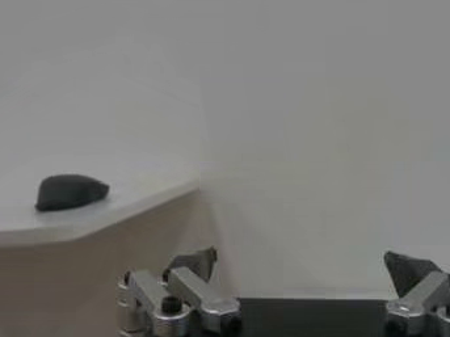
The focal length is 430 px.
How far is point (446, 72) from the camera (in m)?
0.65
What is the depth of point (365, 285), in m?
0.71
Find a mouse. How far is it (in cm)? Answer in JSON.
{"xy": [71, 190], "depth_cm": 52.6}
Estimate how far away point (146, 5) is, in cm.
70.6
